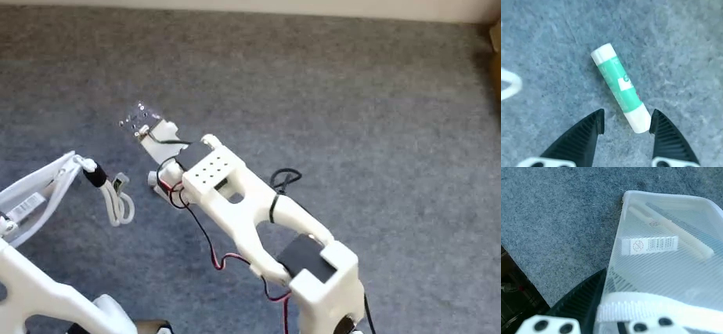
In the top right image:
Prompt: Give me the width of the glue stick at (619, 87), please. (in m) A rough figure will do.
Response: 0.02

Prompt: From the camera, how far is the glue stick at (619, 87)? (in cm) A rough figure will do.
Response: 12

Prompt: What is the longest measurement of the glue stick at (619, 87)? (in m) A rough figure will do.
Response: 0.08

